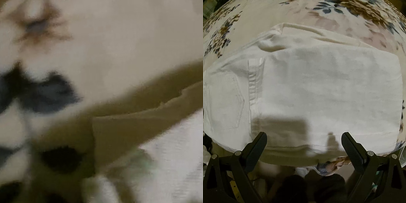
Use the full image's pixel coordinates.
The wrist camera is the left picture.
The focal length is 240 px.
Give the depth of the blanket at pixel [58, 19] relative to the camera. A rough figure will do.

roughly 98 mm

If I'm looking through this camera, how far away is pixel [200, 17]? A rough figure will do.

roughly 136 mm

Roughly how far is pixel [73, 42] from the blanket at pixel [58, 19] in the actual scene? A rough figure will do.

roughly 13 mm

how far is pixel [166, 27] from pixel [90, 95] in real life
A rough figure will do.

roughly 58 mm

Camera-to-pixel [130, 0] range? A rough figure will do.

roughly 114 mm

